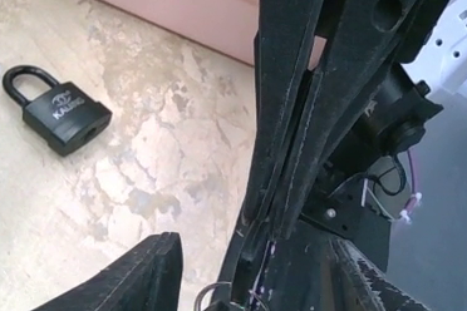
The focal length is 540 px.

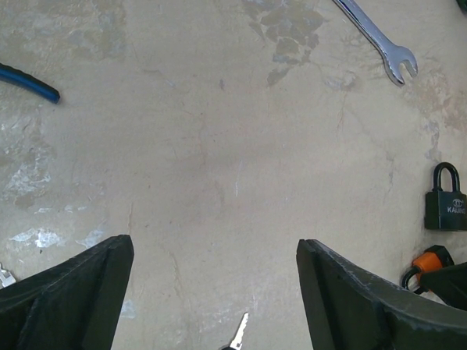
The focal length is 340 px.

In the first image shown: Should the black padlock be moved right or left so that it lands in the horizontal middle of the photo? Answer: right
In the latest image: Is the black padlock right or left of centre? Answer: right
